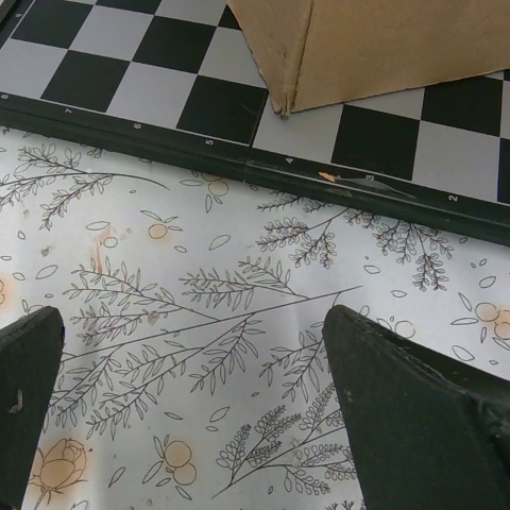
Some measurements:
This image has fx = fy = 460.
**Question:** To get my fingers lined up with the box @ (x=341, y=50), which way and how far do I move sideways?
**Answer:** 6.1 cm right

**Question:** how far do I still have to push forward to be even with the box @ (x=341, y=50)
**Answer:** 10.3 cm

